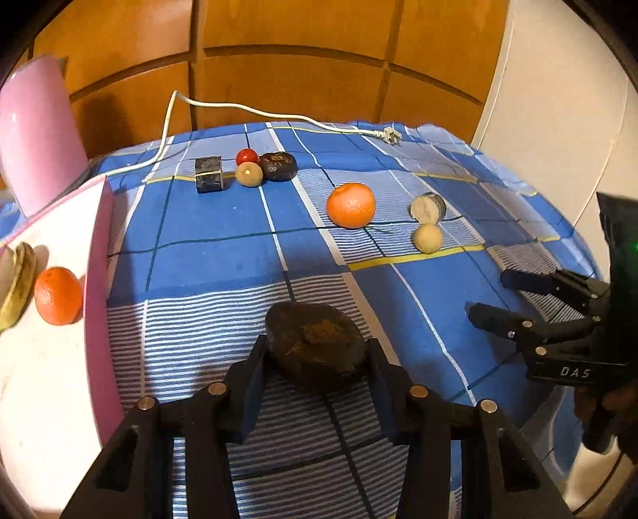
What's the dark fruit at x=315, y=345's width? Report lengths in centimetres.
4.4 centimetres.

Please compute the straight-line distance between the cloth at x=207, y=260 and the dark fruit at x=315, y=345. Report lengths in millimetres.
102 millimetres.

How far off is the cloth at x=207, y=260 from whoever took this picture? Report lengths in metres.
0.157 metres.

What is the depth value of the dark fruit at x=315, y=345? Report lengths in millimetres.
102 millimetres.

